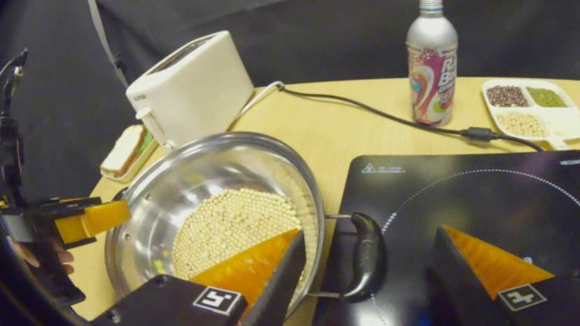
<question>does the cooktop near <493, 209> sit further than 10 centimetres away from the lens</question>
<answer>yes</answer>
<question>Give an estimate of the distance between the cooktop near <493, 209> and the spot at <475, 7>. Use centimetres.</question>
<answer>approx. 47.7 centimetres</answer>
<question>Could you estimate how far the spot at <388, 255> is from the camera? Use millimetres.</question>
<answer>approx. 185 millimetres</answer>
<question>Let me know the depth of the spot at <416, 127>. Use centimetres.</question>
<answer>approx. 33.8 centimetres</answer>
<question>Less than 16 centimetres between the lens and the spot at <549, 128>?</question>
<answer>no</answer>
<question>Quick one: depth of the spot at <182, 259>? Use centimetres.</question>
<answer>approx. 27.1 centimetres</answer>
